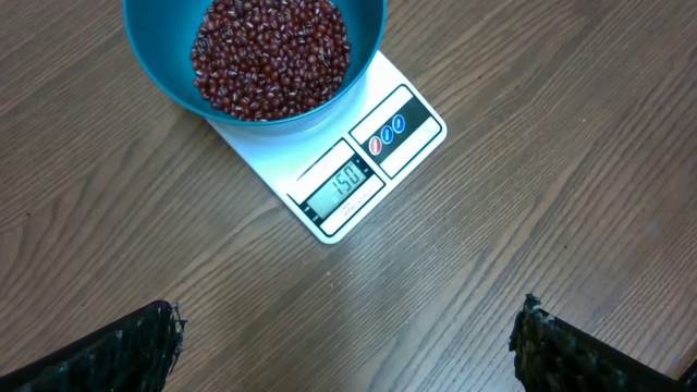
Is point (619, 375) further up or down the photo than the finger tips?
down
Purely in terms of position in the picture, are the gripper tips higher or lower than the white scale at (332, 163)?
lower
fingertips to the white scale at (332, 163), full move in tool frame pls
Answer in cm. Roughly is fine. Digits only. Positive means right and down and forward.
-1, 3, 21
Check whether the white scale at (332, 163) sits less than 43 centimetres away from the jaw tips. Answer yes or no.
yes
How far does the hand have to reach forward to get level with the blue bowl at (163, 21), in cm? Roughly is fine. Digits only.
21
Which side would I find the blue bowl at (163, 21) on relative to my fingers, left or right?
left
